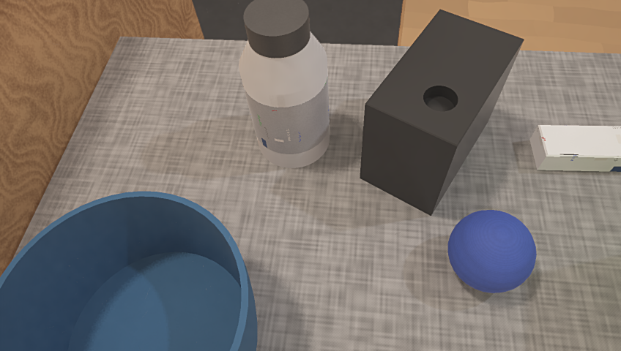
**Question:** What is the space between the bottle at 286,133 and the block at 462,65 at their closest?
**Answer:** 2.8 centimetres

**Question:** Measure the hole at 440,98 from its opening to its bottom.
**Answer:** 0.7 centimetres

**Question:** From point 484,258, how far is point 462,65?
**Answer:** 9.3 centimetres

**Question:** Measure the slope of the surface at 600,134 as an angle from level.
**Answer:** 0°

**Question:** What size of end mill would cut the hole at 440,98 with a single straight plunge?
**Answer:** 1.6 centimetres

